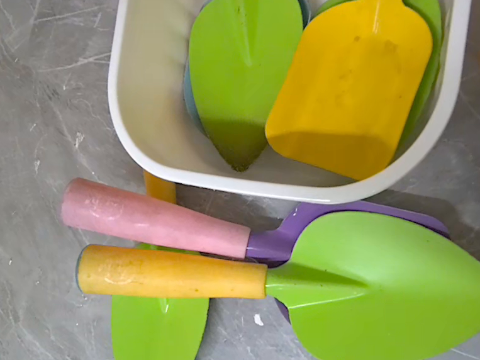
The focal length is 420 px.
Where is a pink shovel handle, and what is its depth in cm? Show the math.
Pixel: (99, 208)
Edges: (63, 199), (247, 242)
Size in pixels = sqrt((247 - 63)^2 + (242 - 199)^2) = 189 px
Real size ≈ 10.1 cm
Distance from the camera = focal length * real size / size in pixels = 420 * 10.1 / 189 = 22.4 cm
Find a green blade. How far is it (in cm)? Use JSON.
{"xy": [380, 287], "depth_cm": 21.5}
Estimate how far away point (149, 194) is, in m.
0.263
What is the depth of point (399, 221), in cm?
21.0
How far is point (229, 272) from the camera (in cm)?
22.5
